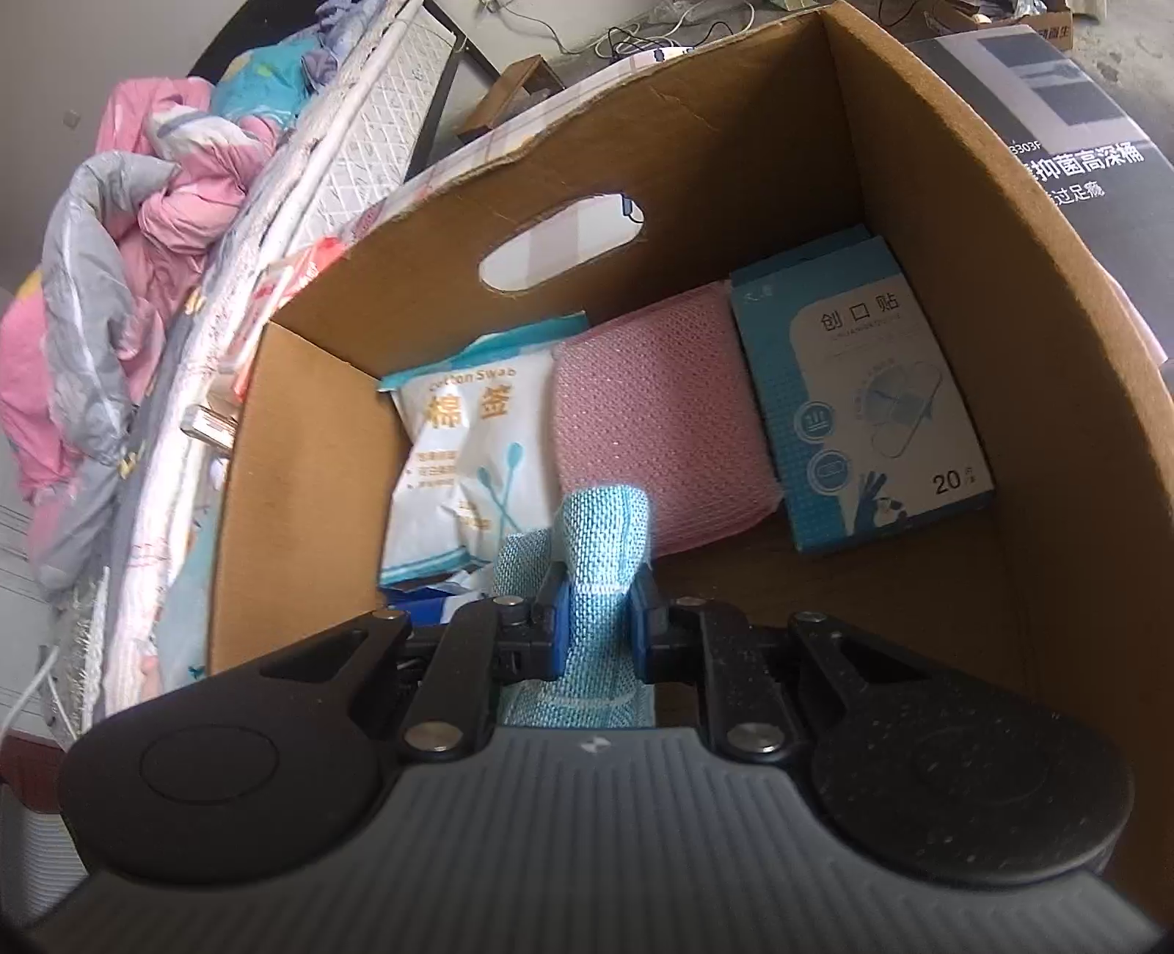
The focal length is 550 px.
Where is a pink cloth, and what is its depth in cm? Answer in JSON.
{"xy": [654, 398], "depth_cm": 21.0}
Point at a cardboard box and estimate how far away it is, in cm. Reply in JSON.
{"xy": [1041, 591], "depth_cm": 11.6}
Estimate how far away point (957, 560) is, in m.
0.16
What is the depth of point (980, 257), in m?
0.11
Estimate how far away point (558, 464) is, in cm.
22.3
